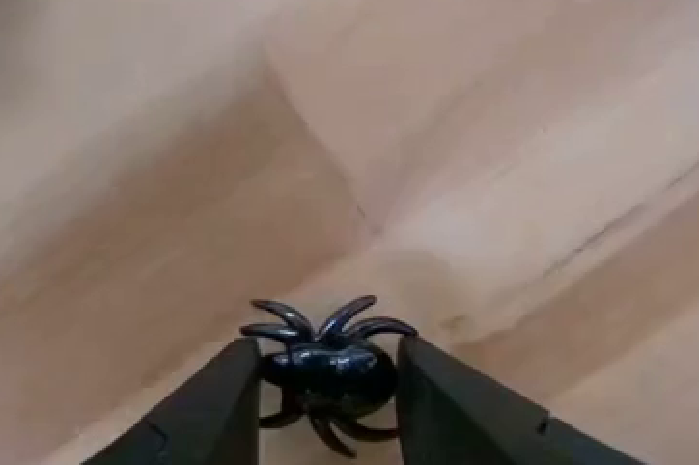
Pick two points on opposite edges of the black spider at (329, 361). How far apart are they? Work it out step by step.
Real span ~ 2.4 cm
Edges: (328, 316), (333, 447)
Span in the image = sqrt((333 - 328)**2 + (447 - 316)**2) = 131 px
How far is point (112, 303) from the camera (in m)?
0.114
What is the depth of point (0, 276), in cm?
11.4
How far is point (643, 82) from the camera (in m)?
0.110
